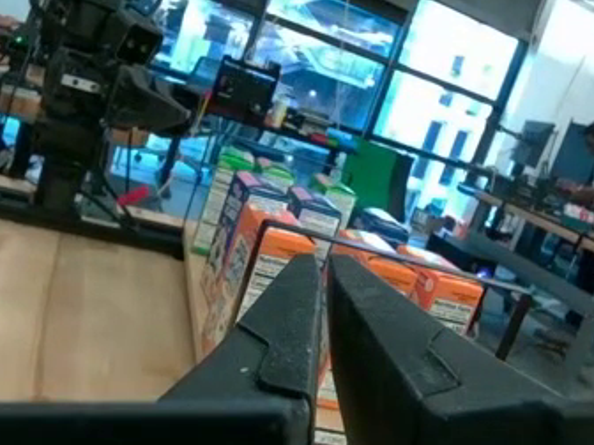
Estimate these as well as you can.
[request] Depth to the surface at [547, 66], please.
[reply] 466.7 cm
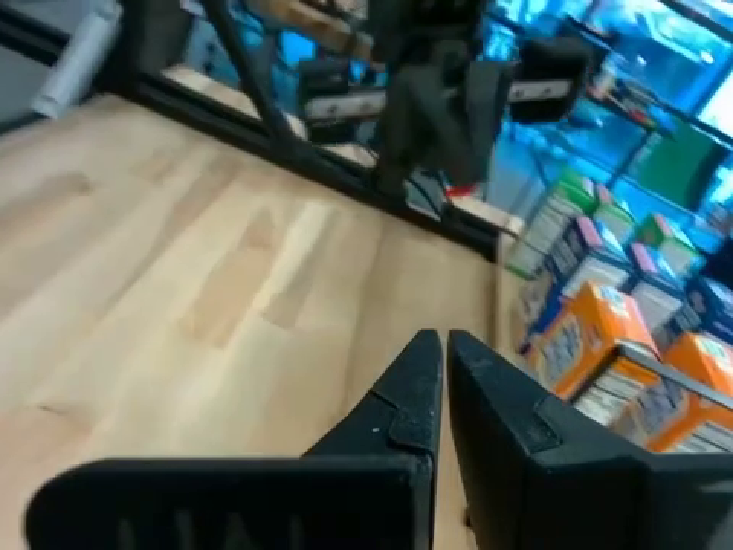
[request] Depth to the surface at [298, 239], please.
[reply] 54.7 cm
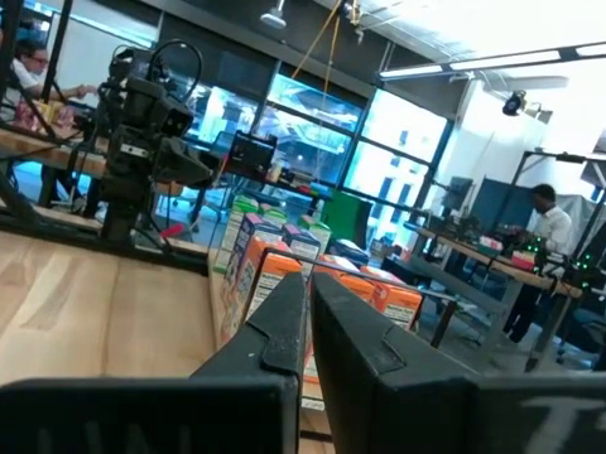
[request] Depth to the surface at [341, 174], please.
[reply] 469.4 cm
